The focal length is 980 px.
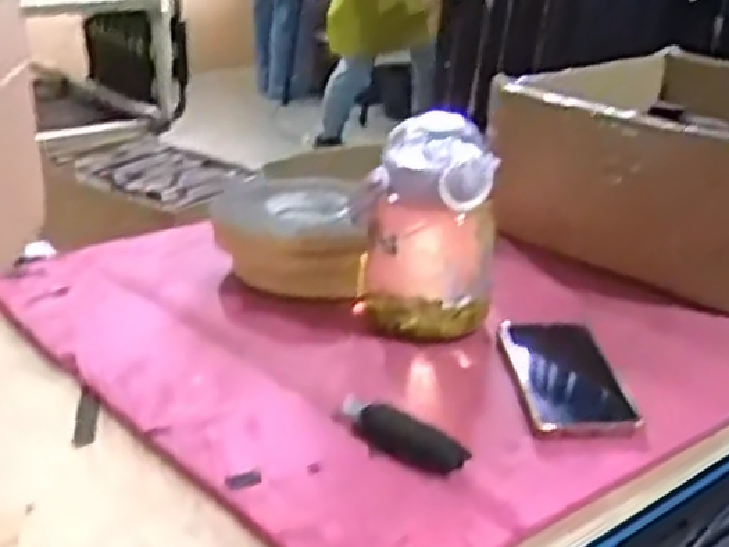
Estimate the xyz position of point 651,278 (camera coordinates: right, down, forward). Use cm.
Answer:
(27.1, 0.5, 91.4)

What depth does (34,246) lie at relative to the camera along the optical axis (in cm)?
161.4

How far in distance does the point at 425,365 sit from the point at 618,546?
0.213m

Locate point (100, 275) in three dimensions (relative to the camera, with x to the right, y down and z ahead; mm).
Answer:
(-243, 2, 917)

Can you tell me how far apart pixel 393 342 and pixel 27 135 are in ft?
3.112

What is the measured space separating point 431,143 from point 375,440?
25.5cm

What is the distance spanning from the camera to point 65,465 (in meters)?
0.667

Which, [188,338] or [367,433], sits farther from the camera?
[188,338]

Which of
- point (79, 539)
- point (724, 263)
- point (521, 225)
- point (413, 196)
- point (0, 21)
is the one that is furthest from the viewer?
point (0, 21)

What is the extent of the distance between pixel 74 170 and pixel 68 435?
1.733m

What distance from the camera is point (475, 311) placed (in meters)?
0.835

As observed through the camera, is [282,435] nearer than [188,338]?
Yes

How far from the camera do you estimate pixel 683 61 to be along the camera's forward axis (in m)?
1.123

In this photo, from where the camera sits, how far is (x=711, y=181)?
2.682 ft

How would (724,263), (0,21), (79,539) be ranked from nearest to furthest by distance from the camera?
(79,539), (724,263), (0,21)

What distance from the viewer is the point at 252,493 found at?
0.627 metres

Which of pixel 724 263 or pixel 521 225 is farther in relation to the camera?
pixel 521 225

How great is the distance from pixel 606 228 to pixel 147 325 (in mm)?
433

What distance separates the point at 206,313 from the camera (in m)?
0.851

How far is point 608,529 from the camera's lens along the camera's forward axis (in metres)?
0.621

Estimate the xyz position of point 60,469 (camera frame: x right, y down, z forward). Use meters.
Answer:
(-0.202, 0.131, 0.663)

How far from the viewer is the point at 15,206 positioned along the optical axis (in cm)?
151.7

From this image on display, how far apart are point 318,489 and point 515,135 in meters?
0.487
